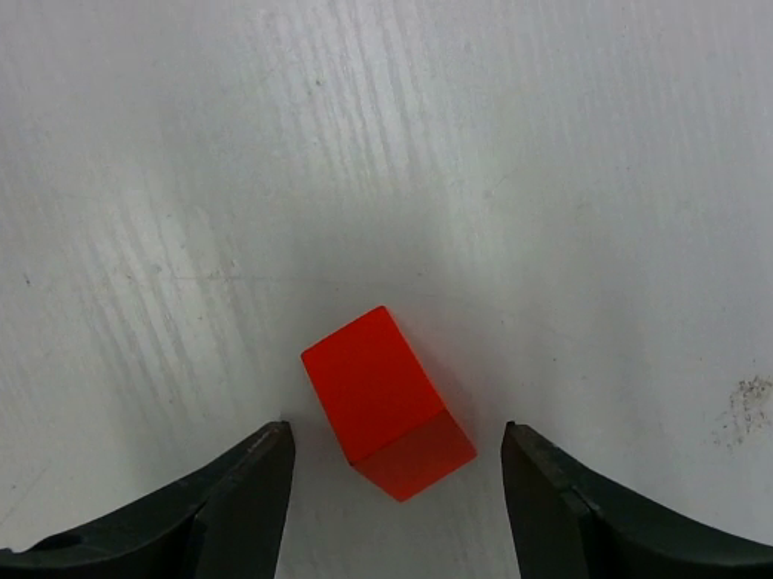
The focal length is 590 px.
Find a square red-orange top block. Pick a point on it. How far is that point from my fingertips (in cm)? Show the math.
Where the fingertips would meet: at (394, 435), depth ≈ 14.9 cm
Square red-orange top block: at (396, 431), depth ≈ 12.8 cm
Ahead = object depth - fingertip depth = 12.8 - 14.9 = -2.1 cm
Right of the fingertips ≈ 0.1 cm
Down from the fingertips ≈ -0.4 cm
Distance = sqrt(ahead^2 + right^2 + down^2) = sqrt((-2.1)^2 + 0.1^2 + (-0.4)^2) = 2.1 cm
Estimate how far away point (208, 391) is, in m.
0.148
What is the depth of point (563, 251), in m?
0.145
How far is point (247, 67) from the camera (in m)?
0.133
